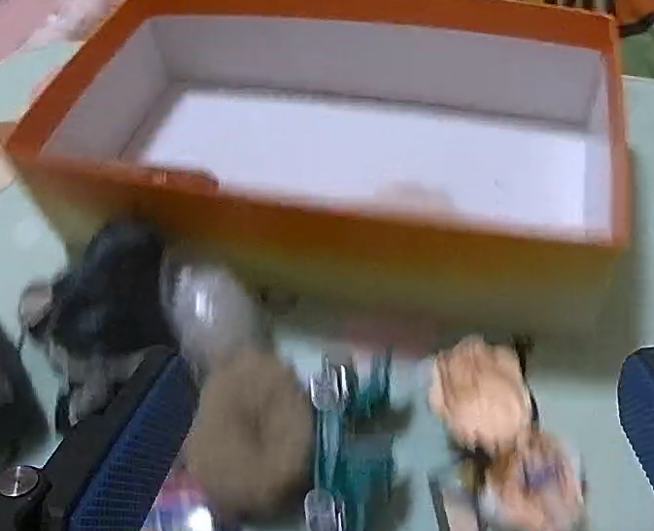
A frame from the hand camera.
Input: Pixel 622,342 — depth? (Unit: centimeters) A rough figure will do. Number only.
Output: 21
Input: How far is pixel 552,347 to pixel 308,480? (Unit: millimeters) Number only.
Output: 105
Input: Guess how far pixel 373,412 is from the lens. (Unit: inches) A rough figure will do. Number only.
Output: 8
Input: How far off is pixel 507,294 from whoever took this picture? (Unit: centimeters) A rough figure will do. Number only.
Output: 20
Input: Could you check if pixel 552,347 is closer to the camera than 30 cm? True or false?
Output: True
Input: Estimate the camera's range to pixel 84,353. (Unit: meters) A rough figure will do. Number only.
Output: 0.20
